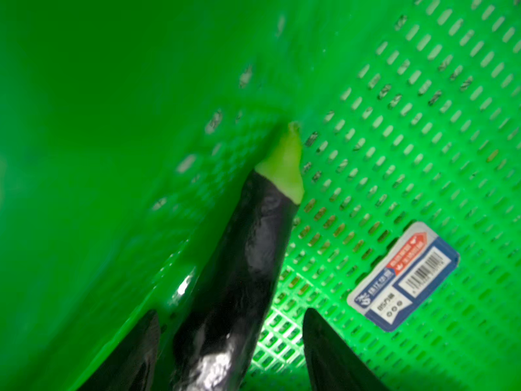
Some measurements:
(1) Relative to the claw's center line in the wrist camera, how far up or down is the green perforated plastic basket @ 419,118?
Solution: Go 7.1 cm up.
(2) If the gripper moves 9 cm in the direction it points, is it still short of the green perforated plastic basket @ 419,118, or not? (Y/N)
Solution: N
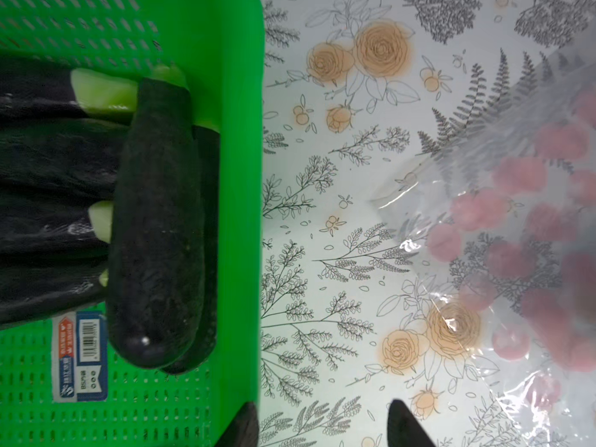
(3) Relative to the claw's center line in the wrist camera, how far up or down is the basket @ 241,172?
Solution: Go 6.3 cm up.
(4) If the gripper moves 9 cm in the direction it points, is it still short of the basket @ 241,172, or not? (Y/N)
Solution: N
